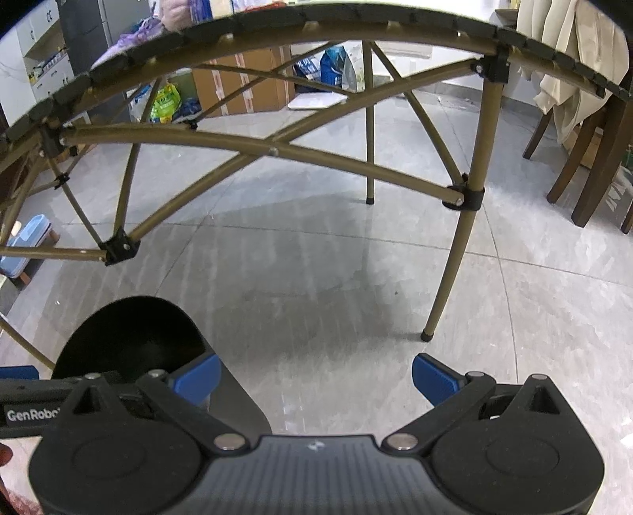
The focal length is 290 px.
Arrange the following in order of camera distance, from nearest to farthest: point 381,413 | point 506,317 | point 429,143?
point 381,413, point 506,317, point 429,143

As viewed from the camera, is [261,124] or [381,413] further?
[261,124]

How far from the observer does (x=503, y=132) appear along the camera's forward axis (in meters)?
1.171

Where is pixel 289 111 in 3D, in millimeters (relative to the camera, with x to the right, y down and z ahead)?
(-156, -951, 1394)

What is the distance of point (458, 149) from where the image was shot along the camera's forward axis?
101.0 cm

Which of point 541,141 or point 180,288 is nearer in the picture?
point 180,288

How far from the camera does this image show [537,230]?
0.696 meters

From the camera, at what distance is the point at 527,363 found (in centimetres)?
46.6

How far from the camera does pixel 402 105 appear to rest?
1379 mm

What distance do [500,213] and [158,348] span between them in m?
0.917

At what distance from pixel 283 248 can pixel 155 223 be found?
0.443 m

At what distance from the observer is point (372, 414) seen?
451mm

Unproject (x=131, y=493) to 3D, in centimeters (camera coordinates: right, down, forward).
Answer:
(-3.2, 3.6, 3.4)

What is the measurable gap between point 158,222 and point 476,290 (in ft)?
2.008

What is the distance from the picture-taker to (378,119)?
1228 millimetres

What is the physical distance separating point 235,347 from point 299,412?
180 mm

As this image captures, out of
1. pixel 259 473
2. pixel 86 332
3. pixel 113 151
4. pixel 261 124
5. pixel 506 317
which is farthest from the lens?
pixel 113 151

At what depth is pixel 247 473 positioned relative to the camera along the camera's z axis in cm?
4.5

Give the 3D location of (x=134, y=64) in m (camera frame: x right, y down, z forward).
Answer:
(-0.135, -0.163, 0.137)

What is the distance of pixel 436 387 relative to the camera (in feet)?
0.332

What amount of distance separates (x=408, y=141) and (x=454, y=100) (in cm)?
91.4

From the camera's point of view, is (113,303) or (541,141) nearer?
(113,303)
